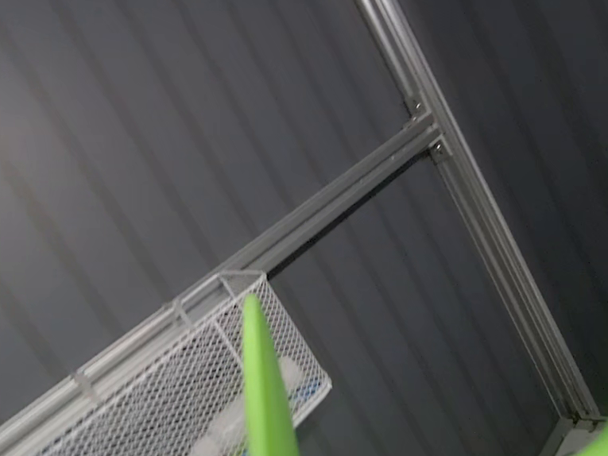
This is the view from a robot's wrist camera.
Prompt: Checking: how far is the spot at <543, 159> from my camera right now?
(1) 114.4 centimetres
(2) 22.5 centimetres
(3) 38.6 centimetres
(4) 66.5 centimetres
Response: (4)

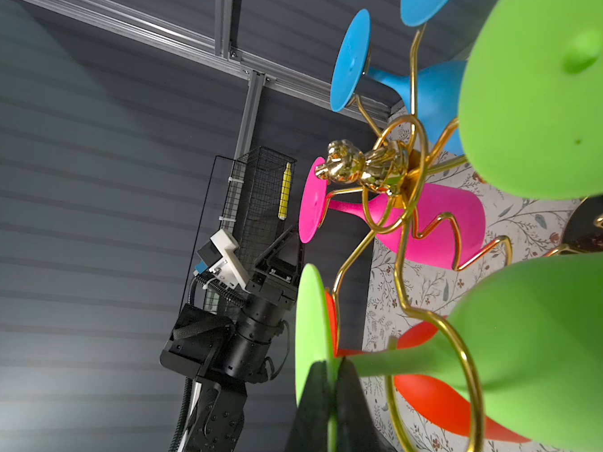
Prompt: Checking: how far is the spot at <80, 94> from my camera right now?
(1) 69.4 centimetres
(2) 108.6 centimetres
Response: (1)

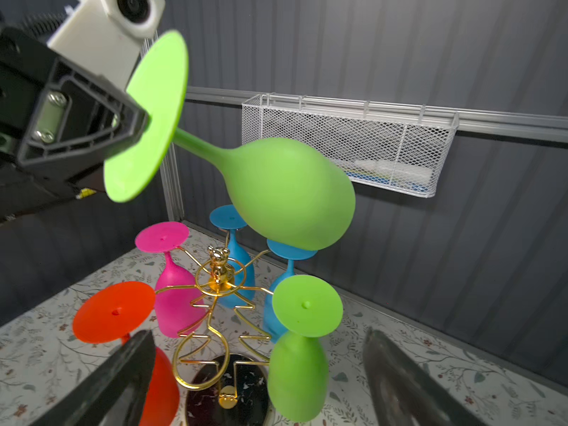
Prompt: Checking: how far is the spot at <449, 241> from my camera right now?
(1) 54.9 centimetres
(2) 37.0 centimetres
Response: (1)

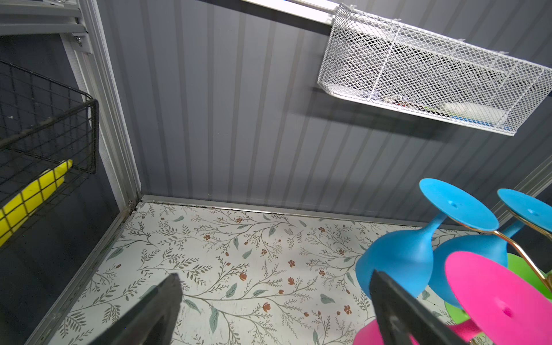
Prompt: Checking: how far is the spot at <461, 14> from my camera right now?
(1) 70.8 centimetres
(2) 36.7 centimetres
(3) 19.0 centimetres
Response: (2)

